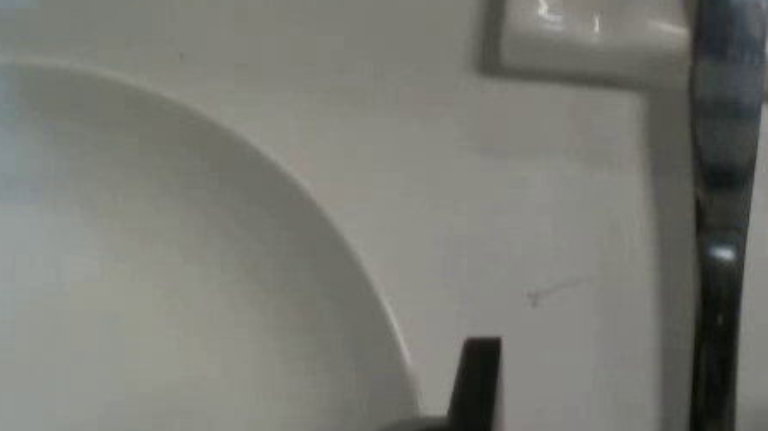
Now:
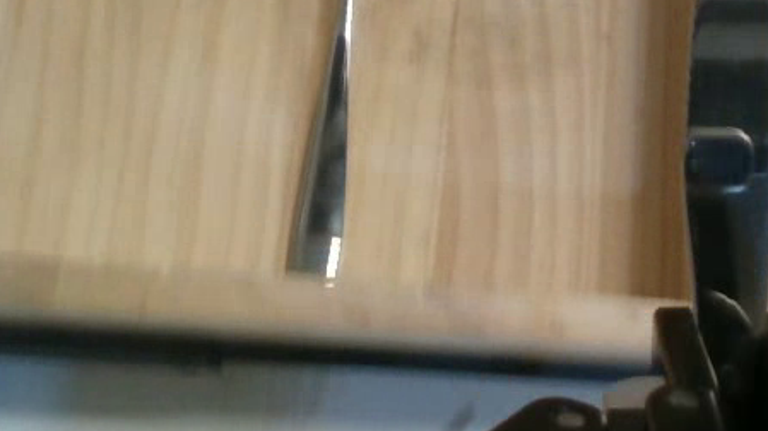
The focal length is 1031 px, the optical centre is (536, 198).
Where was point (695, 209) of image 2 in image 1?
moved
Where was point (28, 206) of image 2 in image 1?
out of view
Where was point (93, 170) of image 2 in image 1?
out of view
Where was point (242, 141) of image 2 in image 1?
out of view
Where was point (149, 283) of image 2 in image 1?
out of view
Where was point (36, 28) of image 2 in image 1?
out of view
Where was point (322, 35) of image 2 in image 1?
out of view
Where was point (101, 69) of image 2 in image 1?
out of view
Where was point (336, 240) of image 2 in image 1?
out of view
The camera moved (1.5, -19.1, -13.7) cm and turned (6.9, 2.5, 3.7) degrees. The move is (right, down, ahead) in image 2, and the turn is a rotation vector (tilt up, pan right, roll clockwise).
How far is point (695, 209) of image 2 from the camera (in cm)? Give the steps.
Match in image 1: it moved, so can't triangulate
Estimated depth ~ 17.6 cm
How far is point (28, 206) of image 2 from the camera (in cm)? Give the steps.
Match in image 1: out of view, so can't triangulate
Estimated depth ~ 40.8 cm
